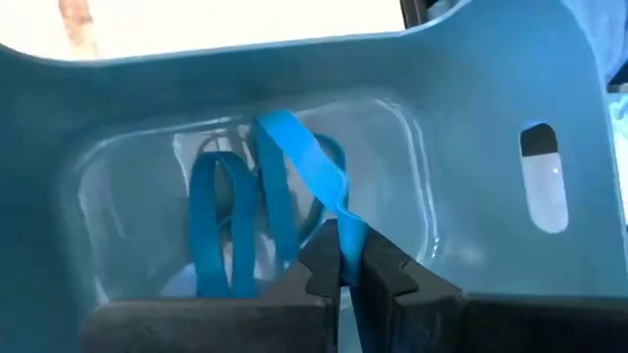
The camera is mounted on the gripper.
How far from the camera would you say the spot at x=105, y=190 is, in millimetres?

Roughly 192 mm from the viewpoint.

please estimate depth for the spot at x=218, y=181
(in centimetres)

Estimated at 20.3 cm.

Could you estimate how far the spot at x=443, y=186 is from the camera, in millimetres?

Estimated at 240 mm.

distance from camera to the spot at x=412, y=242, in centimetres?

The depth is 25.1 cm.

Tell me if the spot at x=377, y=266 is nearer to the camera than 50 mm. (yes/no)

no

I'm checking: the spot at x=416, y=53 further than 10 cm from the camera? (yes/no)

yes

